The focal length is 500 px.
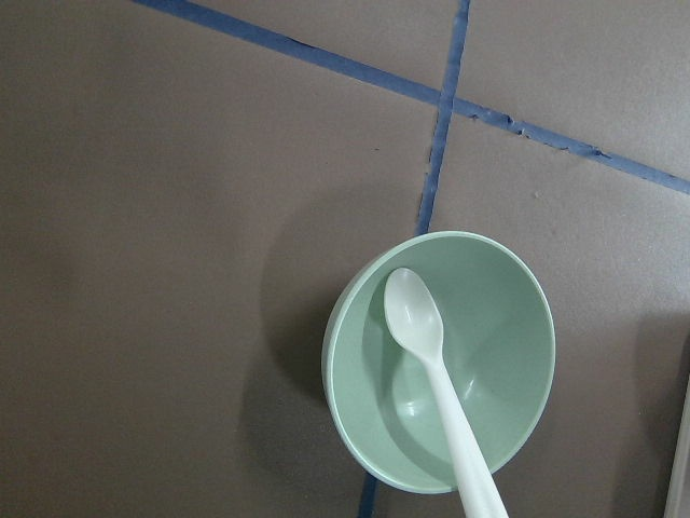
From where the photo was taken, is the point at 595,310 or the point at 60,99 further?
the point at 595,310

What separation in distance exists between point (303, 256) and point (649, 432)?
0.30m

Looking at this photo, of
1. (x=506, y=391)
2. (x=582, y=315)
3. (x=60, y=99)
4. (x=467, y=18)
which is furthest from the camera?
(x=582, y=315)

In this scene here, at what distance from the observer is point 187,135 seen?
0.861ft

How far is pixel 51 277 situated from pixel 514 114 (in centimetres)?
28.9

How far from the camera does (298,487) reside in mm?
289

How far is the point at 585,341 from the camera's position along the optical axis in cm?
35.7

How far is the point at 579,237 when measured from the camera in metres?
0.35

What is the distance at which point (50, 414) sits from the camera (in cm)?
24.5

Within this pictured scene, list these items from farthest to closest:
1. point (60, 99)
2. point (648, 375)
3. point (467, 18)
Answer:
point (648, 375), point (467, 18), point (60, 99)

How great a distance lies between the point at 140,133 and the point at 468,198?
19.6 cm

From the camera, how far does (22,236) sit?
9.39 inches

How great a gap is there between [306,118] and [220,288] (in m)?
0.11

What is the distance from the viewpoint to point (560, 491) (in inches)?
13.91

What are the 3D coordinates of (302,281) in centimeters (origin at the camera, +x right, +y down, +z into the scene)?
(-2.4, 1.1, 28.6)

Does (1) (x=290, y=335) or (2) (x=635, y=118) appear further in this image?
(2) (x=635, y=118)

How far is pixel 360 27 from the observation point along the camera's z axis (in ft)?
0.96

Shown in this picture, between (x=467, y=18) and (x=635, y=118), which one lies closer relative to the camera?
(x=467, y=18)

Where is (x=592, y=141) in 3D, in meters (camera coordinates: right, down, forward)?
(0.174, -0.084, 0.352)

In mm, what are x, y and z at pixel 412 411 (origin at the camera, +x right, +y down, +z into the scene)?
(40, 90, 300)

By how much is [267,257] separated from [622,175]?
0.871 ft

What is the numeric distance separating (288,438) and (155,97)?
19.8 centimetres

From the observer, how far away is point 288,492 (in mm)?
287
